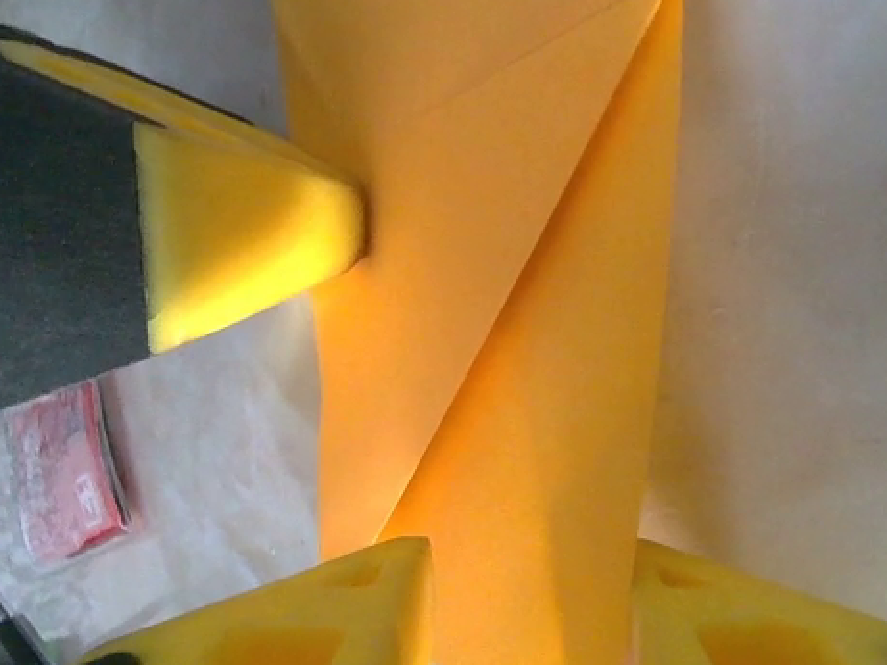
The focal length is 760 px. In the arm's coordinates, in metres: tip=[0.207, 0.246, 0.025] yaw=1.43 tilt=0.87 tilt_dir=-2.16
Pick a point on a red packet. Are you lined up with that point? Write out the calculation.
Red packet: pixel (70, 498)
Going straight down, the gripper lands at: (596, 541)
Gap right in the image ≈ -0.247 m
Gap up in the image ≈ -0.063 m (measured in the arm's xy plane; from this camera angle, the point appears above the landing spot)
Image right, in the arm's axes = (cos(yaw), sin(yaw)) = (cos(1.43), sin(1.43)) = (0.140, 0.990)
Image up, in the arm's axes = (-sin(yaw), cos(yaw)) = (-0.990, 0.140)
Move = gap right × image right + gap up × image up = -0.247 × (0.140, 0.990) + (-0.063) × (-0.990, 0.140) = (0.028, -0.253) m
Target = tip + move = (0.207, 0.246) + (0.028, -0.253) = (0.235, -0.007) m
Distance to move = √(0.028² + (-0.253)²) = 0.255 m
Lined up (within 0.02 m)? 0.255 ≥ 0.02, so no
